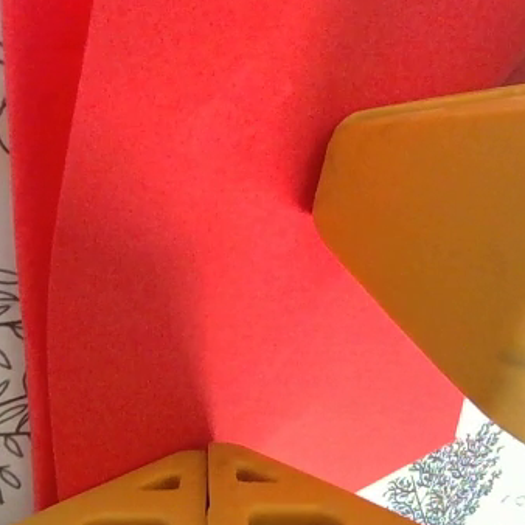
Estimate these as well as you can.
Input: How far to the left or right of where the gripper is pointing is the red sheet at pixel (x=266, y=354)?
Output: right by 0.3 in
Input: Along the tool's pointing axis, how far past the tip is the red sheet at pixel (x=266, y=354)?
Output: 0.3 in
